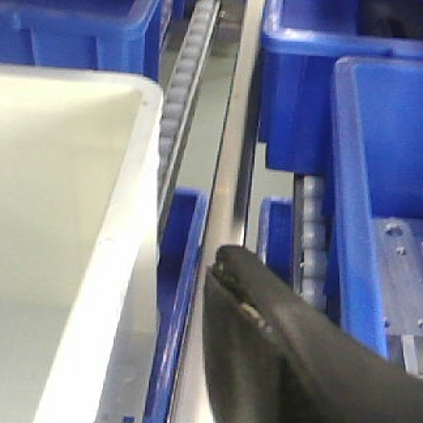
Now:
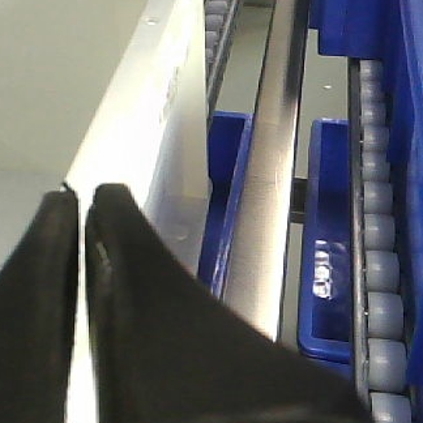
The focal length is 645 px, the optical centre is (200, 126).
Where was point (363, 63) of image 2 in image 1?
[307, 179]
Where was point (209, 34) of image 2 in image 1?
[164, 142]
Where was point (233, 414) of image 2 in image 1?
on the gripper
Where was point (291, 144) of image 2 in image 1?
hidden
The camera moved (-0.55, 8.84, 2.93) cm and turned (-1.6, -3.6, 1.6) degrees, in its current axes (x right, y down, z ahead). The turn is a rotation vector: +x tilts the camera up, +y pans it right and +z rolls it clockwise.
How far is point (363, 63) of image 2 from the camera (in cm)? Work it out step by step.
Same point in image 1: (307, 179)
Lens distortion: small
Without the rotation = (307, 179) rotated by (1.6, 3.6, -1.6) degrees = (350, 158)
Disparity in y = 158 - 63 = 95 px
Pixels from centre = 158 - 126 = 32 px
Depth = (focal length × move down - pixels from centre × move ahead) / disparity = (645 × 8.84 - 32 × 2.93) / 95 = (5701.8 - 93.76) / 95 = 5608.04 / 95 = 59.0 cm
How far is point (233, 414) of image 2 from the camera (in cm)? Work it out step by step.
Same point in image 1: it moves with the camera, so can't triangulate
Estimated depth ≈ 5.4 cm
